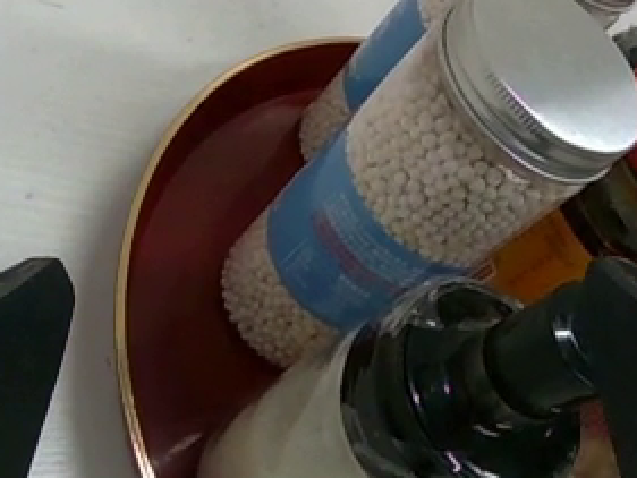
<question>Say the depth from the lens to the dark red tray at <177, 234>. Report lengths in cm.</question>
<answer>31.7 cm.</answer>
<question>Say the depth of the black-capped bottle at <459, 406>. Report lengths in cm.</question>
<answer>19.4 cm.</answer>
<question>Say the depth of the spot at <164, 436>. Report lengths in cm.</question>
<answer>27.9 cm.</answer>
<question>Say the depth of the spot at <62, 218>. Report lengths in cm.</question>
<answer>30.2 cm.</answer>
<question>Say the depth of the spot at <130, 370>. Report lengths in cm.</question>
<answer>26.1 cm.</answer>
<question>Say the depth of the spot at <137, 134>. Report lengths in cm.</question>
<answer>33.5 cm.</answer>
